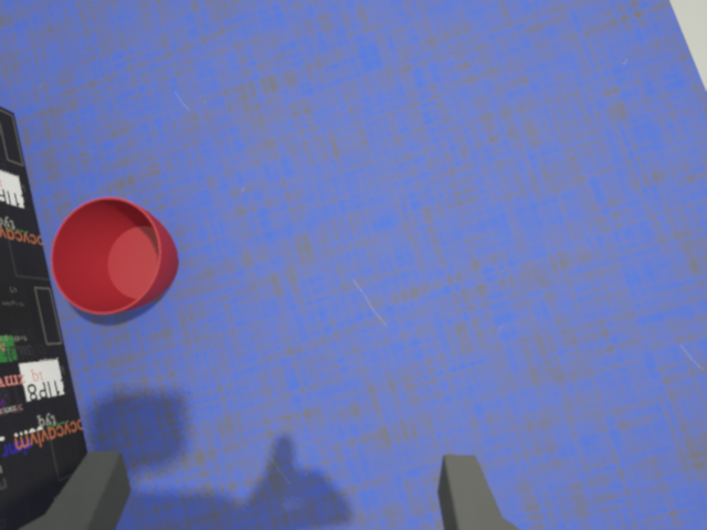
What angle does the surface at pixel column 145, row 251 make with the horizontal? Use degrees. 0
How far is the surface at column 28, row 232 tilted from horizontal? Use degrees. 90
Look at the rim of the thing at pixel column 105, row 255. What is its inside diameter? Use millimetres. 54
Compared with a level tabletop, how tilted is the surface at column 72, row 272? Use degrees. 81
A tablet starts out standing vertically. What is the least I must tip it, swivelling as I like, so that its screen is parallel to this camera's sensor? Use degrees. 80
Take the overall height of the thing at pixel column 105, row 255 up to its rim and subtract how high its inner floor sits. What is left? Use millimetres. 34
